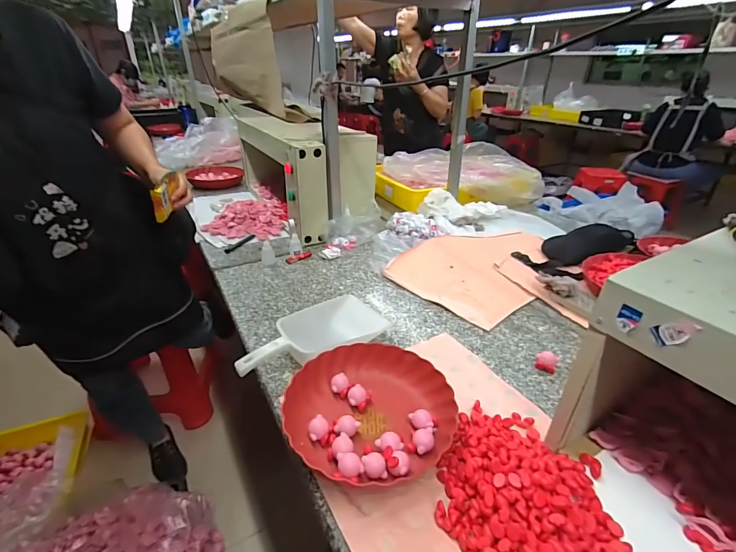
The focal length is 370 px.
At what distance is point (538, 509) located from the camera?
0.401 meters

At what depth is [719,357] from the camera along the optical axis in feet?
1.043

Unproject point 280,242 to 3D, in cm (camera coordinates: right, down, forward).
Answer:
(-27.0, -10.3, 112.5)

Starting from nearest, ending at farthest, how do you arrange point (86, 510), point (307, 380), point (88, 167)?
point (307, 380)
point (88, 167)
point (86, 510)

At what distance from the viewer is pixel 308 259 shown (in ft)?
3.330

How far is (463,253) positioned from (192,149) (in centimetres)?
152.0

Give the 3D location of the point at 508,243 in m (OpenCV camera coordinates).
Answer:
(0.420, -0.097, 1.095)

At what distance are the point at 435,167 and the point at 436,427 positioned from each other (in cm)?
100.4

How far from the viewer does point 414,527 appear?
0.424 metres

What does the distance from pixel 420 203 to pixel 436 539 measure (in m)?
1.011

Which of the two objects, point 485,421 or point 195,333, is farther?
point 195,333

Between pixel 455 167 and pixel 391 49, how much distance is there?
1.028 metres

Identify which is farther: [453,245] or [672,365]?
[453,245]

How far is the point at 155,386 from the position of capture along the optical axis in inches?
65.67

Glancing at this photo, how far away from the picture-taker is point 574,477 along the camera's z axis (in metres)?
0.446

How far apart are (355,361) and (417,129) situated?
1.656 meters

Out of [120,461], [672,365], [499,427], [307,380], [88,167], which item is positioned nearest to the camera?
[672,365]

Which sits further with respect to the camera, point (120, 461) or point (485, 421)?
point (120, 461)

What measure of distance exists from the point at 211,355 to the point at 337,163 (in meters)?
0.954

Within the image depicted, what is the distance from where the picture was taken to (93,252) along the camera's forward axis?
0.773 metres

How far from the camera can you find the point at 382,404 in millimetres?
576

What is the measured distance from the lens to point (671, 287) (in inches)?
14.30

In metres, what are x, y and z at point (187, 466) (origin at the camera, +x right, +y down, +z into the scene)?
(-0.628, 0.665, 1.273)
